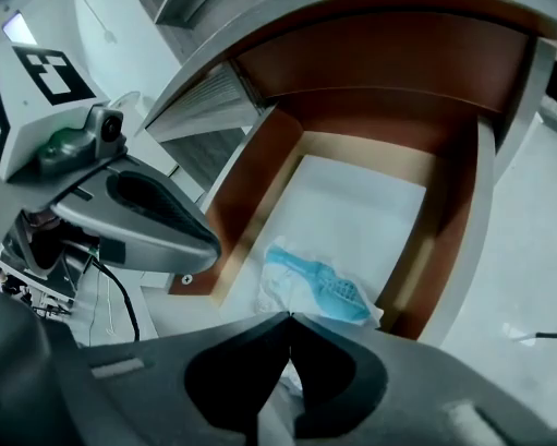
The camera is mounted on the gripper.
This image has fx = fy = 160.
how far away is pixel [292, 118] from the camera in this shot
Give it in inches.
6.9 in.
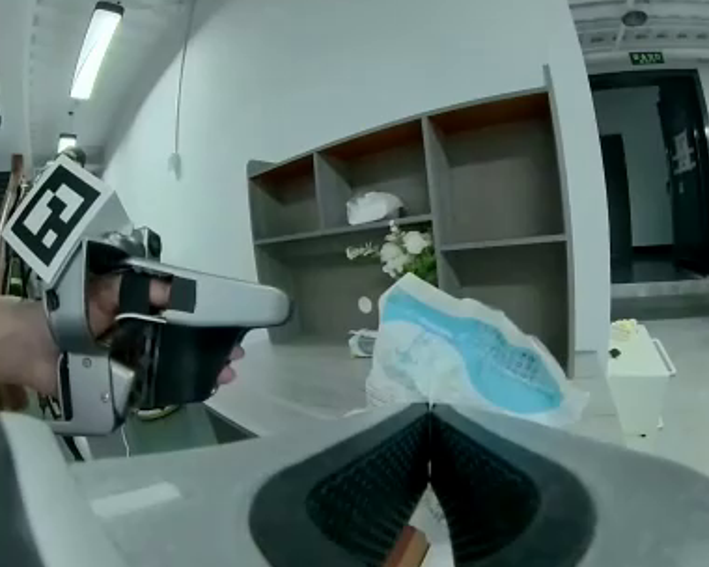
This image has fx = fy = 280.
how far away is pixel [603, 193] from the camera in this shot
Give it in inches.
16.2 in.
